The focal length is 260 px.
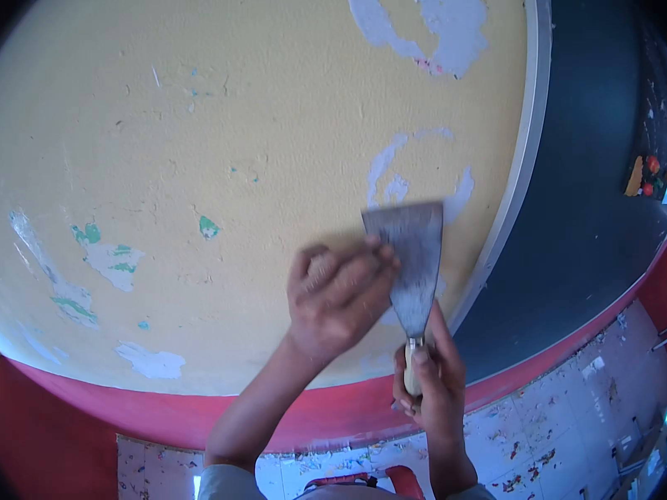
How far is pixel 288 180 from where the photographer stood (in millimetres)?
183

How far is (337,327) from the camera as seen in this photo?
0.174 meters

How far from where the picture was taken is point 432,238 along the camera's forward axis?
213 millimetres

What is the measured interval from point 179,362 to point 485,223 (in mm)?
466

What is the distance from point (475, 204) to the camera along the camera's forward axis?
22.0 centimetres

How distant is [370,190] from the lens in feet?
0.653

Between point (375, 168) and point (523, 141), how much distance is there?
12.9 centimetres

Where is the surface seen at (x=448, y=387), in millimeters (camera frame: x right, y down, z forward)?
(106, 126, 195)

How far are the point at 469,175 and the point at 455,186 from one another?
0.017m

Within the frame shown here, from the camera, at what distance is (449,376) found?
0.667 ft

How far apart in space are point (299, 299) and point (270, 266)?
2.35 inches

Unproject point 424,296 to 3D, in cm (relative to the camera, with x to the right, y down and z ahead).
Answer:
(8.1, 4.1, 21.9)

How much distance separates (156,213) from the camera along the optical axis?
0.579 ft

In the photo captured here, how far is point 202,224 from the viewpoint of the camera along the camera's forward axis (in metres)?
0.192

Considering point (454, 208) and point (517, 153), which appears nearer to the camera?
point (517, 153)

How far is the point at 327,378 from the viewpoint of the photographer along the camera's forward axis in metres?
0.426

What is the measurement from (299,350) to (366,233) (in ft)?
0.405

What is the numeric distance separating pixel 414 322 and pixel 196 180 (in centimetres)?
21.8

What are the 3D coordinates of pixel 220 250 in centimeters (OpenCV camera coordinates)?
(-9.9, 0.0, 21.1)
